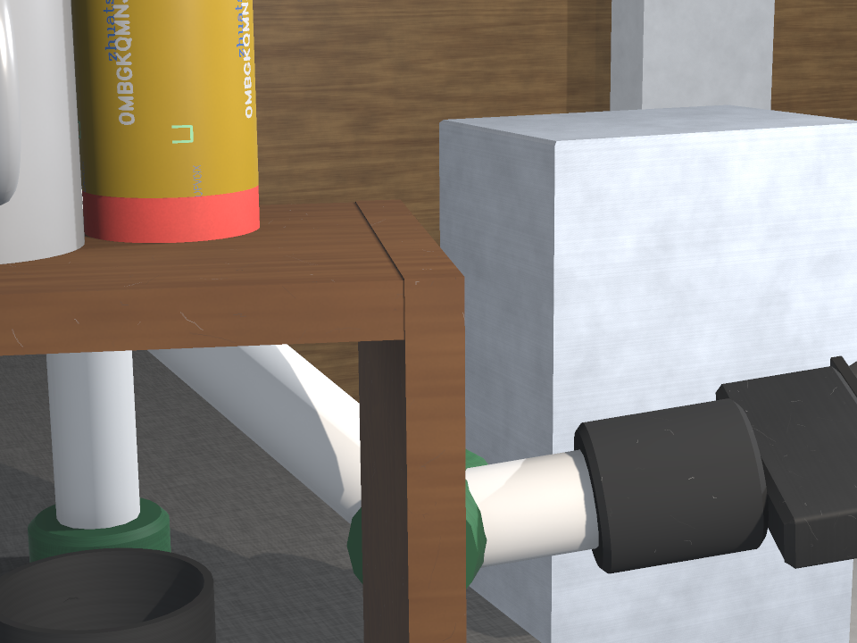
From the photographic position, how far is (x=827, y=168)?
176.4 cm

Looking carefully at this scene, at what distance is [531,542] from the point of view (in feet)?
2.204

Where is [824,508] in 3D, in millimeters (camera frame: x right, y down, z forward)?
(161, 76, 643)

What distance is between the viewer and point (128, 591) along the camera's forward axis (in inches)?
21.97

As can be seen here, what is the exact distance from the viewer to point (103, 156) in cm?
52.5

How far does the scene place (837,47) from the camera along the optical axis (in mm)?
4200

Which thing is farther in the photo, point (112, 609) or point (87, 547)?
point (87, 547)

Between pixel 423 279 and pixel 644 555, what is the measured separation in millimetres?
256

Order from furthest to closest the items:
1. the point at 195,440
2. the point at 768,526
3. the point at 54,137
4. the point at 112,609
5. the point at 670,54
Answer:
the point at 670,54
the point at 195,440
the point at 768,526
the point at 112,609
the point at 54,137

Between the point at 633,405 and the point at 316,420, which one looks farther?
the point at 633,405

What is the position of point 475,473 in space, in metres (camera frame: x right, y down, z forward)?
(0.020, 0.065, 0.680)

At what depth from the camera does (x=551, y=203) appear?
5.364 ft

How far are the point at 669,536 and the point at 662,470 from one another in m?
0.028

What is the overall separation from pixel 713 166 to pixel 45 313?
4.367 feet

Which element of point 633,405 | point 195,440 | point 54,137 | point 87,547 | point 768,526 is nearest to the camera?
point 54,137

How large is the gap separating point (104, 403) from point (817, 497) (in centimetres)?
36.3

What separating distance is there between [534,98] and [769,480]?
3.285 meters

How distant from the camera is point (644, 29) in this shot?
11.440 feet

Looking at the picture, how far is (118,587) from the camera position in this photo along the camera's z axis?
0.558 metres

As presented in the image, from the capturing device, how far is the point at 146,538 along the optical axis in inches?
32.30

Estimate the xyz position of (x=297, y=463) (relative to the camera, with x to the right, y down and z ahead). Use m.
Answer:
(-0.057, 0.062, 0.694)

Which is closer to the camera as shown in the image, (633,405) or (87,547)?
(87,547)

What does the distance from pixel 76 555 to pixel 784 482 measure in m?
0.293
